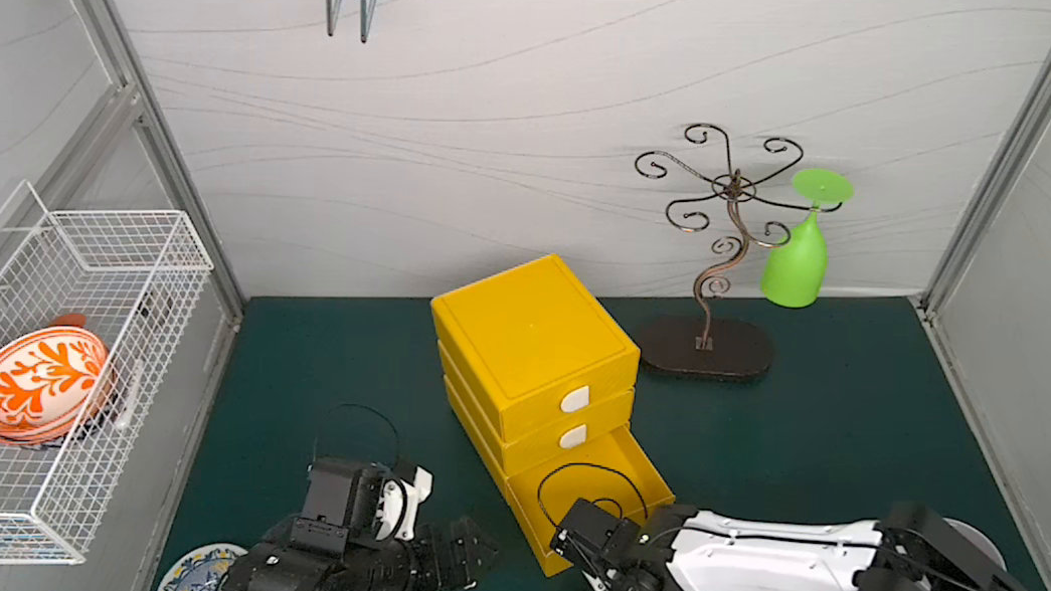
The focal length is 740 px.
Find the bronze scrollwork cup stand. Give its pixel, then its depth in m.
(698, 347), 1.158 m
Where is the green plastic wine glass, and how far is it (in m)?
(793, 272), 0.976 m
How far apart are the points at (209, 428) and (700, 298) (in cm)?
74.6
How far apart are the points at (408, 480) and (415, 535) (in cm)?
6.4
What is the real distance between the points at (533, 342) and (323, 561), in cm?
39.1
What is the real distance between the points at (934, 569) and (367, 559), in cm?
46.6
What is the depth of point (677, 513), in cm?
66.8
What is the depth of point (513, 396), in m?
0.834
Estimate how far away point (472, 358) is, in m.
0.876
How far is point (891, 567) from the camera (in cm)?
52.1
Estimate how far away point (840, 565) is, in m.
0.518
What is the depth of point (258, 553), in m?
0.588
